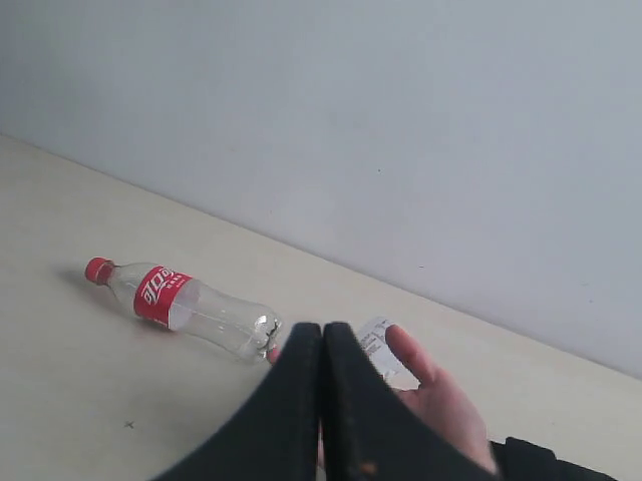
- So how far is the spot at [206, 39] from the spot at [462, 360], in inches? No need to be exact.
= 22
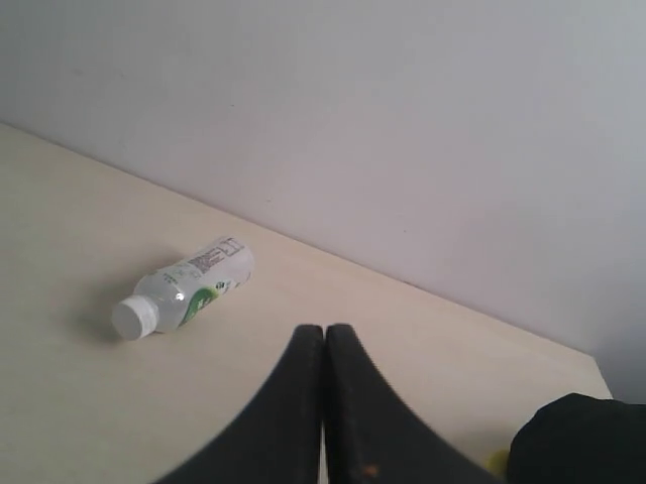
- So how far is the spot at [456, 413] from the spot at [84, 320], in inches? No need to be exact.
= 16
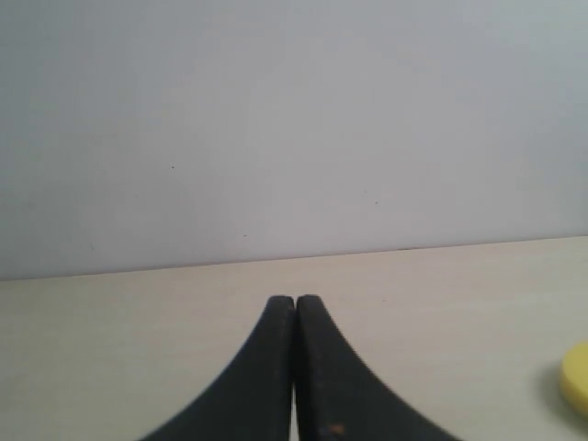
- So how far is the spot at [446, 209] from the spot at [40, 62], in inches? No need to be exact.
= 25
